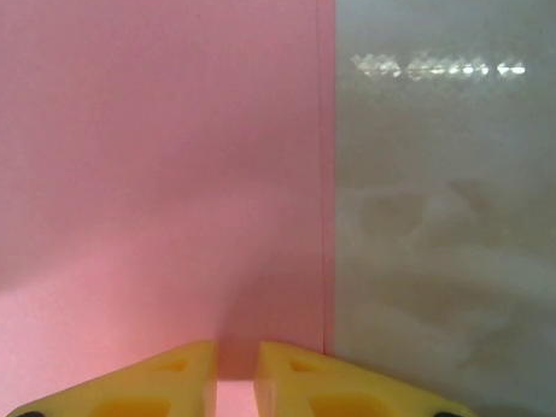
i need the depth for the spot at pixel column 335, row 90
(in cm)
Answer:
6.9 cm
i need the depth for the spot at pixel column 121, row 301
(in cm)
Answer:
10.9 cm
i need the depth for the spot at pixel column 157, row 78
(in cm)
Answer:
8.3 cm
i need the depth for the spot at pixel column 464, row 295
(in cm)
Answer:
6.8 cm
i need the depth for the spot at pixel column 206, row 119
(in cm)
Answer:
8.1 cm
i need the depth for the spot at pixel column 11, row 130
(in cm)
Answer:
11.4 cm
